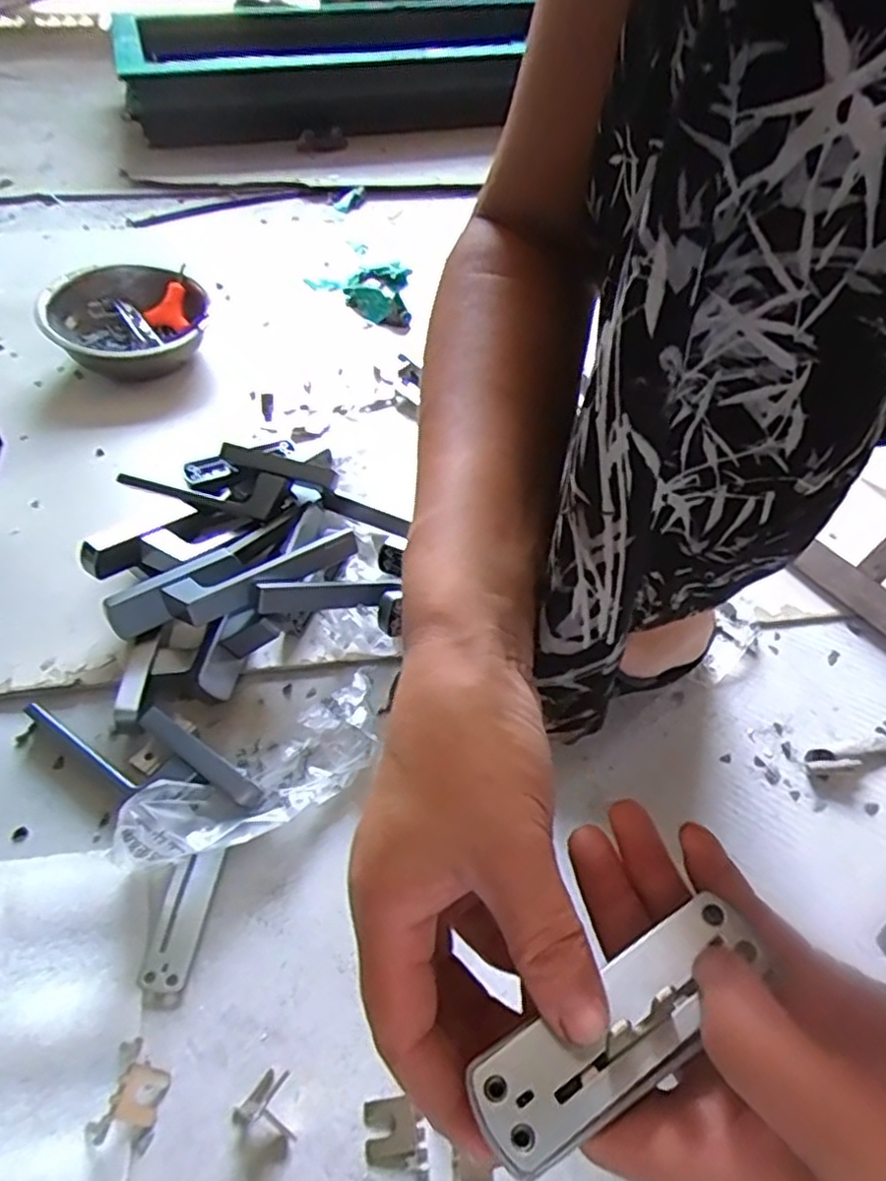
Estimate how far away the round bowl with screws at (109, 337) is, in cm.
78.5
